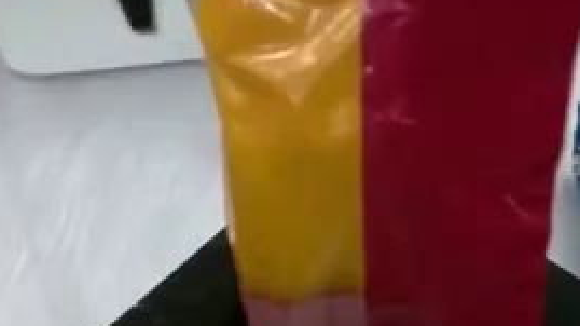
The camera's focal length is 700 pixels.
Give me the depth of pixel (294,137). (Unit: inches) around 2.6 inches
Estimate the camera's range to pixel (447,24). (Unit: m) around 0.062 meters
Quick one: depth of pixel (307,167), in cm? around 6.8 centimeters
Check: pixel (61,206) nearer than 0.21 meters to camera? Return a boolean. false
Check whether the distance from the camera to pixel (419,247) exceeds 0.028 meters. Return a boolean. true
